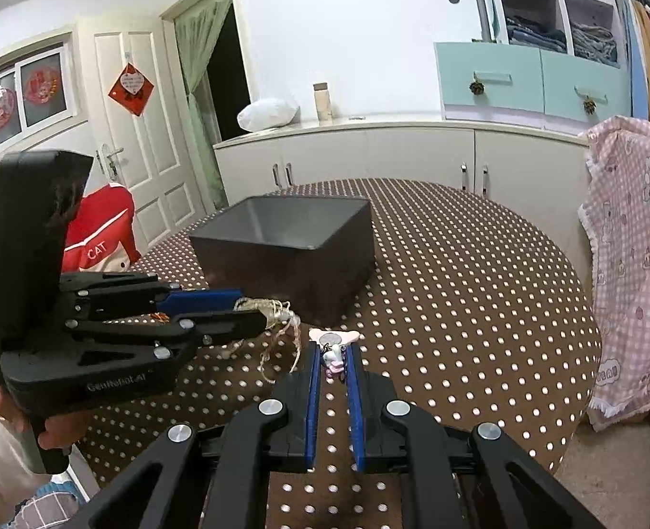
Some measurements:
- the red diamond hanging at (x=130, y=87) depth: 55.7in.
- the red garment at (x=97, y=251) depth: 32.2in.
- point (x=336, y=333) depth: 5.2in.
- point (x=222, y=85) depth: 81.8in.
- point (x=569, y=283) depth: 7.9in.
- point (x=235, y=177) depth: 52.7in.
